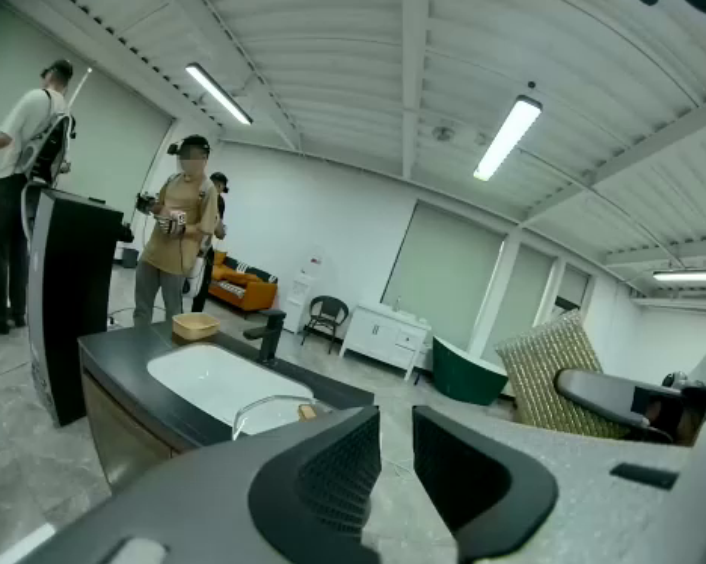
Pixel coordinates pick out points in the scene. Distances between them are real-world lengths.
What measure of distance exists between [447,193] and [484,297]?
5.842 ft

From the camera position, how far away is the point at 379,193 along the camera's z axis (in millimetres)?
3603

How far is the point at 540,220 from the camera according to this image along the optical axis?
2.834 metres

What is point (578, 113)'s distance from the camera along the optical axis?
103.1cm

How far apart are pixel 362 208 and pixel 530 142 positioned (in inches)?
99.88

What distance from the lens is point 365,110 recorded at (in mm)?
2396

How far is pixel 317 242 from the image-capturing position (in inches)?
146.57

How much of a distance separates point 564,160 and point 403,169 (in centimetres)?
207.5

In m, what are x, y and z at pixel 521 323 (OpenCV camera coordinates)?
(2.762, 0.679, 3.072)

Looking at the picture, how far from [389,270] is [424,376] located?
1717 millimetres

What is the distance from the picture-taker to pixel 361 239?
361.6cm

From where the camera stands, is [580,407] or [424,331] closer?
[580,407]

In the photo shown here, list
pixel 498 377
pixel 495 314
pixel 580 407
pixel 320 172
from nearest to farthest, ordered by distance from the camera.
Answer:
pixel 580 407, pixel 498 377, pixel 495 314, pixel 320 172

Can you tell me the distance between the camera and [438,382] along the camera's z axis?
2.782 m

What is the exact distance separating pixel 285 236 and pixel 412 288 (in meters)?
2.266

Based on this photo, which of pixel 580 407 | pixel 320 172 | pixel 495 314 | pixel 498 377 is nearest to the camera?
pixel 580 407

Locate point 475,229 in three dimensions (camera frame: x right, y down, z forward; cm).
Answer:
(198.7, -89.0, 333.5)

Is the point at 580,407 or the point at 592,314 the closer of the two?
the point at 580,407

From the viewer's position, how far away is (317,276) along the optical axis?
3508 millimetres

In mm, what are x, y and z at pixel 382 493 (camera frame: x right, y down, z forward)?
(120, 1281, 1051)

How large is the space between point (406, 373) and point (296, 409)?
102.78 inches

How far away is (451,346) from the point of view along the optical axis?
3.049 metres

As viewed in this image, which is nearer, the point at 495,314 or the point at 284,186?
the point at 495,314
